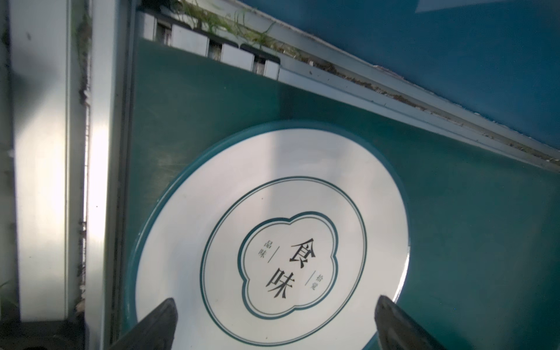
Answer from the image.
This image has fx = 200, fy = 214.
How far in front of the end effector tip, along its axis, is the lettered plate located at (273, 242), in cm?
Approx. 5.4 centimeters.

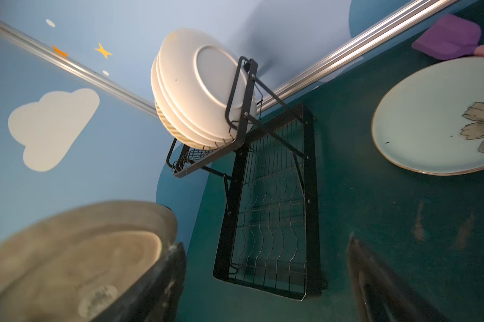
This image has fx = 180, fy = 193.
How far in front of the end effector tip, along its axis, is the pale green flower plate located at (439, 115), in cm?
Approx. 23.2 centimeters.

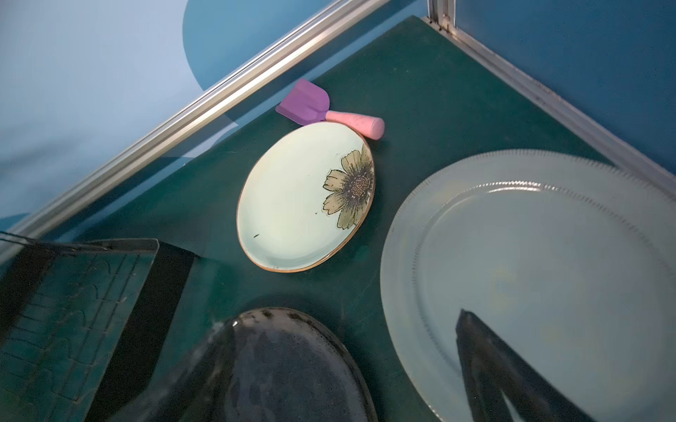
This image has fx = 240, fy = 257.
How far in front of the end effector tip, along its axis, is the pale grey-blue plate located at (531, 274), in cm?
Approx. 8.1 centimeters.

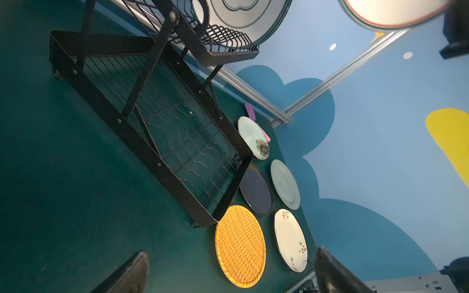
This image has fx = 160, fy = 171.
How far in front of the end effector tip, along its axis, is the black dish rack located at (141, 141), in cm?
Approx. 20.9 centimeters.

